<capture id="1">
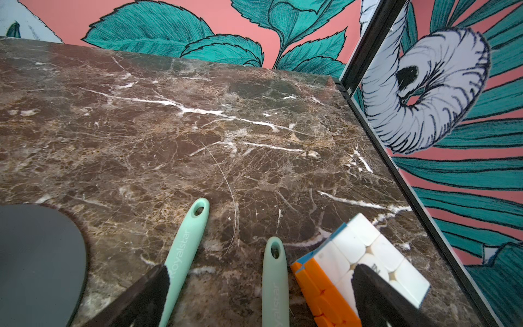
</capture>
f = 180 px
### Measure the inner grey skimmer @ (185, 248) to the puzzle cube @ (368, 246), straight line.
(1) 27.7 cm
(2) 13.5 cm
2

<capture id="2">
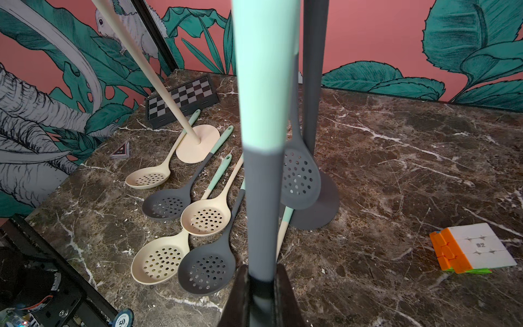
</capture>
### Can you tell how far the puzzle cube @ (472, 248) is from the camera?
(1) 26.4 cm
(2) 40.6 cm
1

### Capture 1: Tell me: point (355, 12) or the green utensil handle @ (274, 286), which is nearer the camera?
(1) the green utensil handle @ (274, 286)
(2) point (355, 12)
1

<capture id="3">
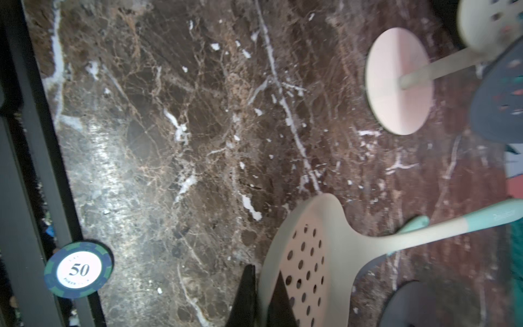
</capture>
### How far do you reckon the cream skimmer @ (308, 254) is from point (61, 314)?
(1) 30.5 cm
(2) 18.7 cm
2

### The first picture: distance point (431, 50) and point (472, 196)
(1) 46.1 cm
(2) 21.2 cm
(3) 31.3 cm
2

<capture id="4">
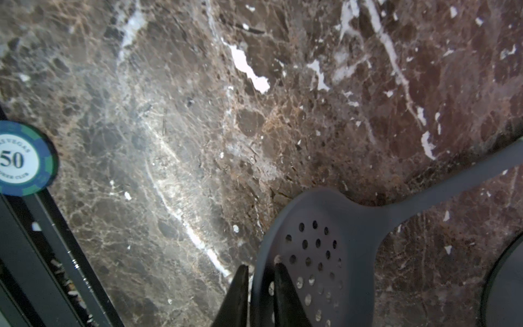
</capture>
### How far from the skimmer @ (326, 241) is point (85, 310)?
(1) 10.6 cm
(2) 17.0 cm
2

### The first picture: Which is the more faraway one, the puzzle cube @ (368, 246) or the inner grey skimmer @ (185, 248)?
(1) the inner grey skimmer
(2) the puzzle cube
1

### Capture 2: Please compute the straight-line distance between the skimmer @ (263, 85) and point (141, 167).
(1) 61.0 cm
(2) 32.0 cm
1

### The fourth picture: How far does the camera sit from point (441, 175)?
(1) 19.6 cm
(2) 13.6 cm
2

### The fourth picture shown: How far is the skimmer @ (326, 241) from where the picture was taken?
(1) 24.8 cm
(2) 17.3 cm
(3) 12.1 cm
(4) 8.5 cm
3

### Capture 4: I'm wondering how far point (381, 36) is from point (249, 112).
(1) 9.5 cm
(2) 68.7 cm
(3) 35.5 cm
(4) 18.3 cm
1

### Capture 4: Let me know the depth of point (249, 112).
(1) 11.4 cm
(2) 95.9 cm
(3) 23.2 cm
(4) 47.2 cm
1

